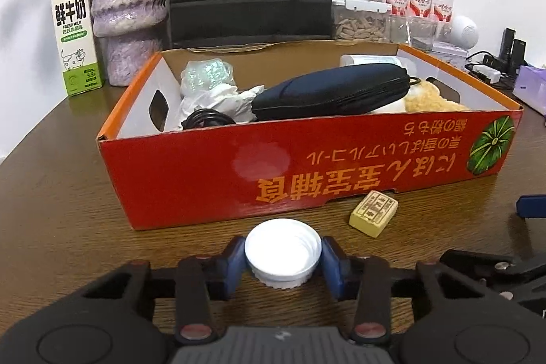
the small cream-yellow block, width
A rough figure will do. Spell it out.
One inch
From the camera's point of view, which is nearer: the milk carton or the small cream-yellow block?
The small cream-yellow block
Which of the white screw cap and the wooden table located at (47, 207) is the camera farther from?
The wooden table
